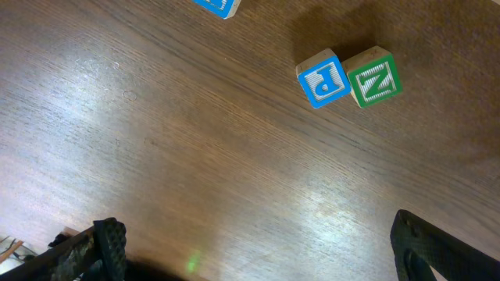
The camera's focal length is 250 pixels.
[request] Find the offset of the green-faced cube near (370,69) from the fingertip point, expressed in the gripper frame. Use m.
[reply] 0.083 m right, 0.040 m up, 0.106 m forward.
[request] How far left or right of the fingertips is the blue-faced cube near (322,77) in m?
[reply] 0.052 m right.
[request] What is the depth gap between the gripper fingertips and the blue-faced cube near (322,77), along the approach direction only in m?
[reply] Approximately 0.111 m.
